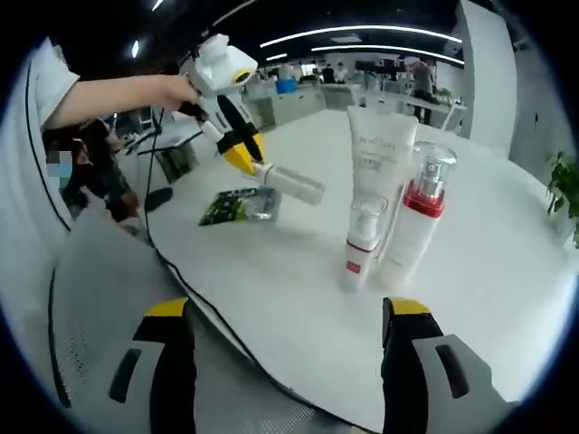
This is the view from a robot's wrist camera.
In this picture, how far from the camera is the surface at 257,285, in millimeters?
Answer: 239 millimeters.
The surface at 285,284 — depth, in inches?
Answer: 9.2 inches.
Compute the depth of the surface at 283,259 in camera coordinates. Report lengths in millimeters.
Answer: 266 millimeters.
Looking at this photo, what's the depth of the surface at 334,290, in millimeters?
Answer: 217 millimeters.
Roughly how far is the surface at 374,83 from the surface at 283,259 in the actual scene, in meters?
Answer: 4.554 meters.
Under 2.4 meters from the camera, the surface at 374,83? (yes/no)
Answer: No.
